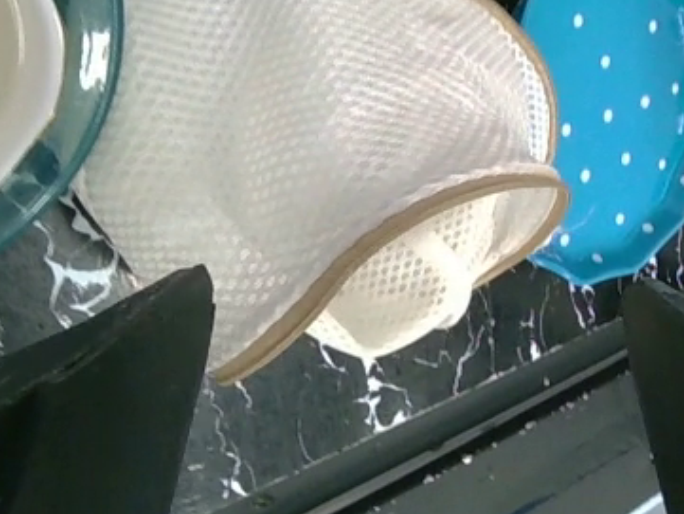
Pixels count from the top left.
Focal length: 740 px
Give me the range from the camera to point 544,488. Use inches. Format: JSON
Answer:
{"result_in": 19.1}
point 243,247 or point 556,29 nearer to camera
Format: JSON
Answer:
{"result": "point 243,247"}
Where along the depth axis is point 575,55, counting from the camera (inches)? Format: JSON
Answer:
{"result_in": 15.4}
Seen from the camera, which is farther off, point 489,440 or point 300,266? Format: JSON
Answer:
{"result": "point 489,440"}
